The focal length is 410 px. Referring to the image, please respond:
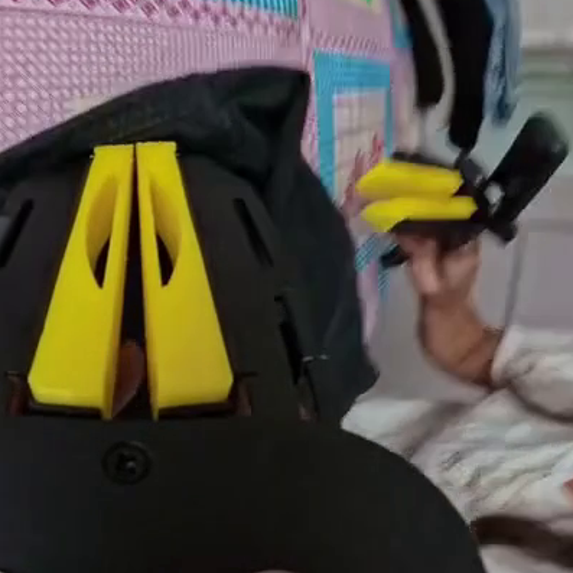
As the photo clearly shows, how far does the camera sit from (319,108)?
33.2 centimetres

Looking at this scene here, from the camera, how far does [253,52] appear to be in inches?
9.35

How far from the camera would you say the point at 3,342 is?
62 millimetres

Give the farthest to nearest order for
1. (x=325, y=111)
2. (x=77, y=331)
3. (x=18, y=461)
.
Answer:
(x=325, y=111)
(x=77, y=331)
(x=18, y=461)

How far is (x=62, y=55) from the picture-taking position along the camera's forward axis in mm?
128

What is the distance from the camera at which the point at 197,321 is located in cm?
7.8

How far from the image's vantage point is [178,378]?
7.1 centimetres

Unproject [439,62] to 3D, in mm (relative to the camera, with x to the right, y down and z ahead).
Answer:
(275, -333, 597)

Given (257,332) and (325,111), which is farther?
(325,111)

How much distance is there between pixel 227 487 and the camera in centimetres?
5.6

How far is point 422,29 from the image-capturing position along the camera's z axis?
1.804ft

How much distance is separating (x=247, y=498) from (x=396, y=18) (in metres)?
0.629

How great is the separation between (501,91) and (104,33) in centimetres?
64.7

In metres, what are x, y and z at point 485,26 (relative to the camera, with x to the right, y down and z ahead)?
(0.321, -0.334, 0.497)

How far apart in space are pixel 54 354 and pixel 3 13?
0.133 m

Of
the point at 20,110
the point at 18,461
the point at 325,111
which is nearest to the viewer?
the point at 18,461

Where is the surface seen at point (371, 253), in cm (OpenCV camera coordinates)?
(10.8, -3.8, 52.9)

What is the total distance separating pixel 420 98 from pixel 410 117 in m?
0.091

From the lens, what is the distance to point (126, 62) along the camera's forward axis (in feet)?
0.514

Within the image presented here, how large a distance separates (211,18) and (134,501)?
23.5cm

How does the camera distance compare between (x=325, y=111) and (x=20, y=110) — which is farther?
(x=325, y=111)

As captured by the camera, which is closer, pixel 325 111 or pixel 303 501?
pixel 303 501
